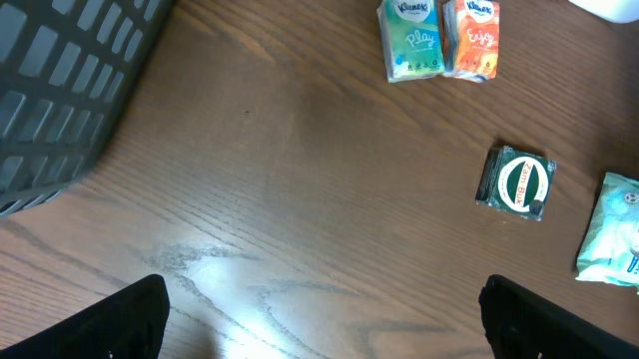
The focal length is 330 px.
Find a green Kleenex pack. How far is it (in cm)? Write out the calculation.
Pixel: (409, 20)
Edge pixels: (381, 42), (439, 34)
Apparent span = sqrt((439 - 381)^2 + (42 - 34)^2) = 59 px
Physical span ≈ 5.3 cm
Depth = focal length * physical span / apparent span = 330 * 5.3 / 59 = 29.6 cm
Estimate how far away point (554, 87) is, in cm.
35.2
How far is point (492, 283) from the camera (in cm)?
9.0
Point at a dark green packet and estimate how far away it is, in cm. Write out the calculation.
Pixel: (513, 190)
Edge pixels: (484, 172), (548, 191)
Apparent span = sqrt((548 - 484)^2 + (191 - 172)^2) = 67 px
Physical span ≈ 6.7 cm
Depth = focal length * physical span / apparent span = 330 * 6.7 / 67 = 33.0 cm
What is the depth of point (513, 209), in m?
0.324
